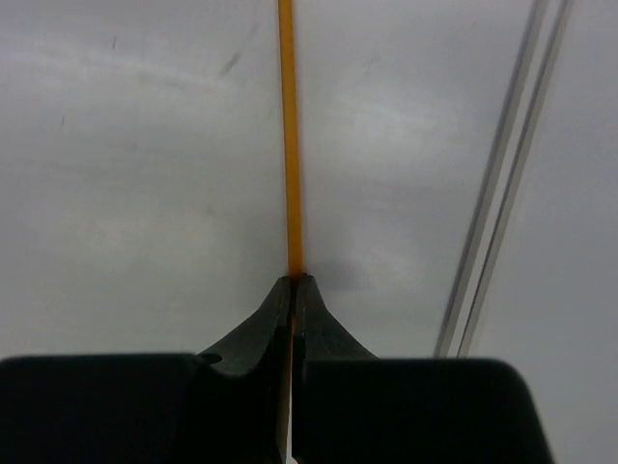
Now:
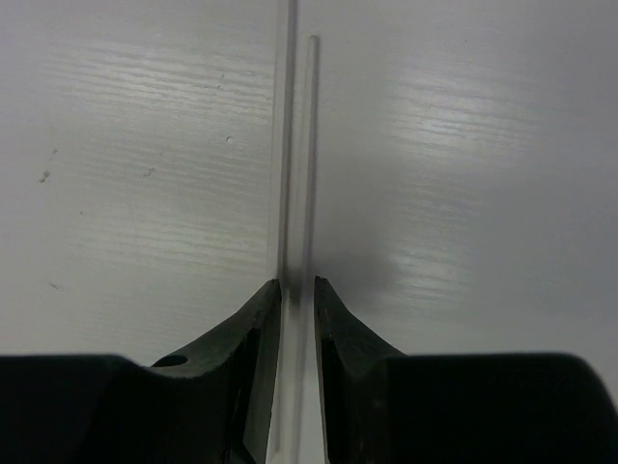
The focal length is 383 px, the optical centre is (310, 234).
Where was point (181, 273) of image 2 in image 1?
[360, 200]
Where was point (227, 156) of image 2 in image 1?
[455, 45]
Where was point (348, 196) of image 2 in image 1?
[581, 99]
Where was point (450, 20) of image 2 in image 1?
out of view
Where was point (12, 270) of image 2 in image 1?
[119, 207]
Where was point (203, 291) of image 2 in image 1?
[383, 223]
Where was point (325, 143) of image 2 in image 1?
[574, 31]
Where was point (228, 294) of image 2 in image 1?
[413, 225]
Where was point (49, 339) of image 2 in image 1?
[156, 302]
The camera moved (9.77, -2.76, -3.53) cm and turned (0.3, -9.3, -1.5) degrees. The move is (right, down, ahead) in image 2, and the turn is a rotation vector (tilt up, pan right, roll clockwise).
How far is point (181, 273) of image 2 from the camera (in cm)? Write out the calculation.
Match in image 1: (360, 200)
Lens distortion: small
Without the rotation = (360, 200) rotated by (-0.3, 9.3, 1.5) degrees = (426, 203)
Disparity in x = 426 - 181 = 245 px
Pixels from centre = 426 - 310 = 116 px
Depth = (focal length * move right - pixels from centre * move ahead) / disparity = (383 * 9.77 - 116 * (-3.53)) / 245 = (3741.91 - (-409.48)) / 245 = 4151.39 / 245 = 16.9 cm
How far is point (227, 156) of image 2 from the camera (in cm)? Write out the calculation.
Match in image 1: (455, 45)
Lens distortion: small
Without the rotation = (455, 45) rotated by (-0.3, 9.3, 1.5) degrees = (536, 37)
Disparity in x = 536 - 227 = 309 px
Pixels from centre = 536 - 310 = 226 px
Depth = (focal length * move right - pixels from centre * move ahead) / disparity = (383 * 9.77 - 226 * (-3.53)) / 309 = (3741.91 - (-797.78)) / 309 = 4539.69 / 309 = 14.7 cm
